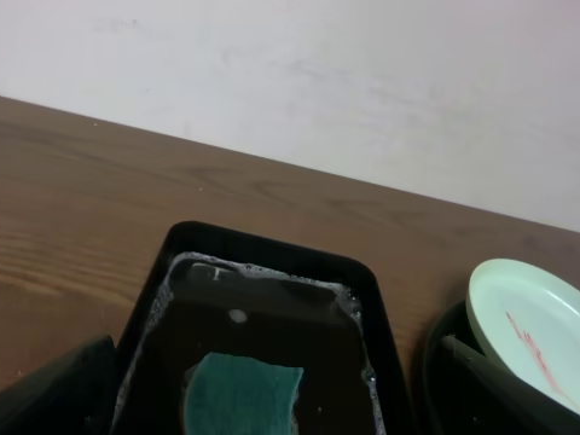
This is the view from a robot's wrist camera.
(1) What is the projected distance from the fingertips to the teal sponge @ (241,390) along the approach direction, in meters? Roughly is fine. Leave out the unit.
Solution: 0.11
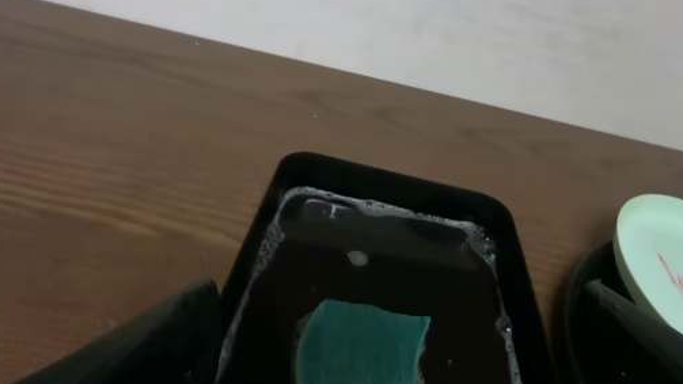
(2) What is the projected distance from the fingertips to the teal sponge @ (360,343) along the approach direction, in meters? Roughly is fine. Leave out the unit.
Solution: 0.11
